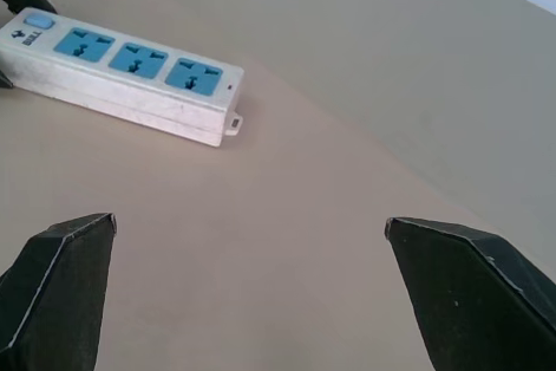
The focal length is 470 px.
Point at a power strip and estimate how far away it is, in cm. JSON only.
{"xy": [96, 67], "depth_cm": 31.7}
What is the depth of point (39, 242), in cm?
7.4
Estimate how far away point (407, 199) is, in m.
0.341
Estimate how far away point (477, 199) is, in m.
0.354
